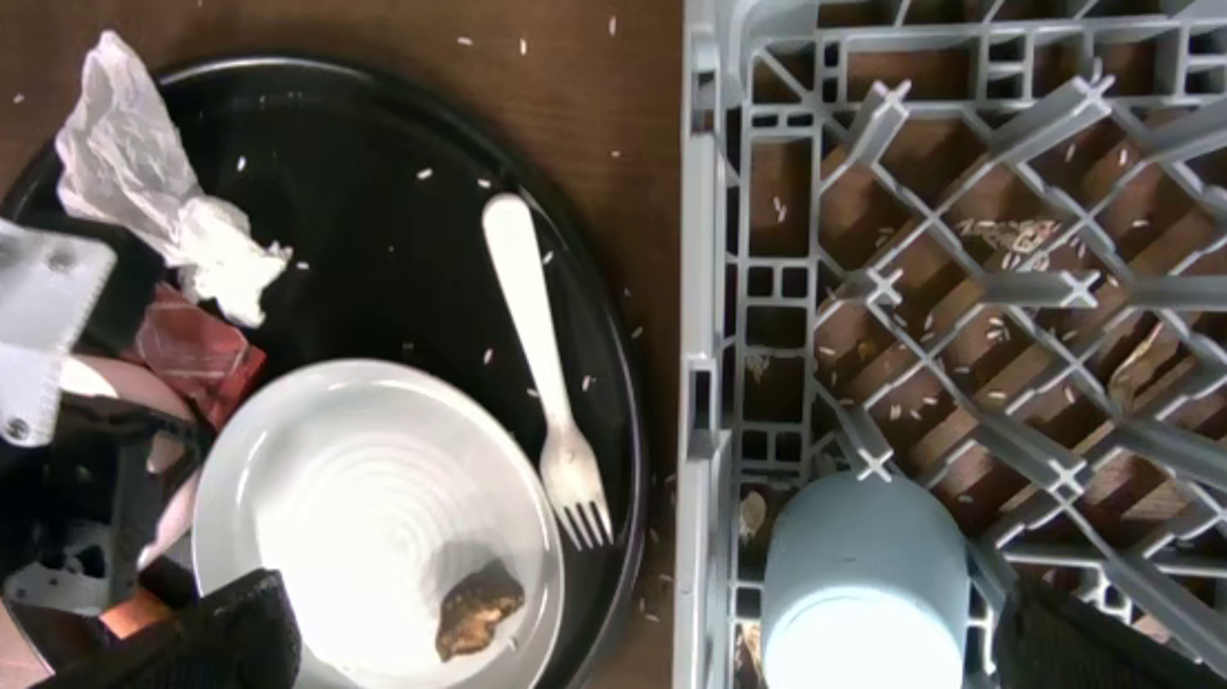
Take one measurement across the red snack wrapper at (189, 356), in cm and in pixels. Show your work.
Real span ≈ 4.0 cm
Opposite edges: (169, 384), (217, 320)
Apparent span = √((217 - 169)² + (384 - 320)²) = 80 px
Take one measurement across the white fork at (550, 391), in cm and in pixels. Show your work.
Real span ≈ 15.9 cm
Opposite edges: (503, 194), (587, 544)
Apparent span = √((587 - 503)² + (544 - 194)²) = 360 px
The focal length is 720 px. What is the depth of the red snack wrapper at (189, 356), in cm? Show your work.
Distance = focal length × real span / apparent span = 720 × 4.0 / 80 = 36.0 cm
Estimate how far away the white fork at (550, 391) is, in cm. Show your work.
Distance = focal length × real span / apparent span = 720 × 15.9 / 360 = 31.8 cm
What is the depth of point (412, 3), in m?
0.327
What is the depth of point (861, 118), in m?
0.234
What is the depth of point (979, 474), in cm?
29.4
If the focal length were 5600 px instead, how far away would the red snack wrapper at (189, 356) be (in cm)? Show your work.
Distance = focal length × real span / apparent span = 5600 × 4.0 / 80 = 280.0 cm
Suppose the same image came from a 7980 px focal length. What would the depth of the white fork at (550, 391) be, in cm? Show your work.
Distance = focal length × real span / apparent span = 7980 × 15.9 / 360 = 352.4 cm
